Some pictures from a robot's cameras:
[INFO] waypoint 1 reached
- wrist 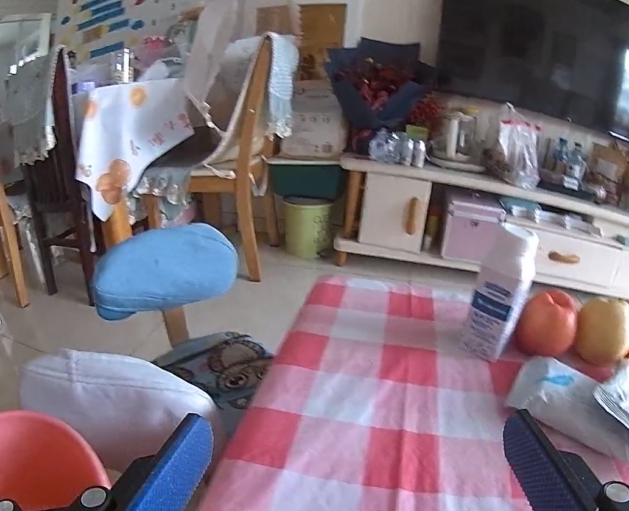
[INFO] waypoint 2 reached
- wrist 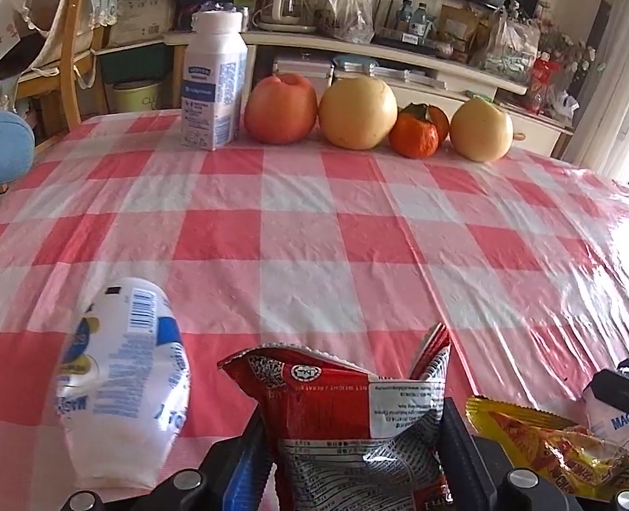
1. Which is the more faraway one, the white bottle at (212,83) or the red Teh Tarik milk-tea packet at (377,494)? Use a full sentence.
In terms of distance to the camera, between the white bottle at (212,83) and the red Teh Tarik milk-tea packet at (377,494) the larger belongs to the white bottle.
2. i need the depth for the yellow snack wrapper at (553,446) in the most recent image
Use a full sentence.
The yellow snack wrapper at (553,446) in the most recent image lies at roughly 11.4 cm from the camera.
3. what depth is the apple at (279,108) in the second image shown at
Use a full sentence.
The camera is separated from the apple at (279,108) in the second image shown by 33.9 cm.
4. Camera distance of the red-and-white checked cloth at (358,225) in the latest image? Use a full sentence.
The photo places the red-and-white checked cloth at (358,225) in the latest image at a depth of 27.2 cm.
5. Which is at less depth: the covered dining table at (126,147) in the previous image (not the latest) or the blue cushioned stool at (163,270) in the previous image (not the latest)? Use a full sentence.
For the covered dining table at (126,147) in the previous image (not the latest) versus the blue cushioned stool at (163,270) in the previous image (not the latest), closer to the camera is the blue cushioned stool.
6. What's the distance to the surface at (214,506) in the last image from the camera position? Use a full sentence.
From the lens, the surface at (214,506) in the last image is about 6.5 cm away.
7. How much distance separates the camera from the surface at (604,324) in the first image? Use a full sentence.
The camera is separated from the surface at (604,324) in the first image by 30.8 cm.
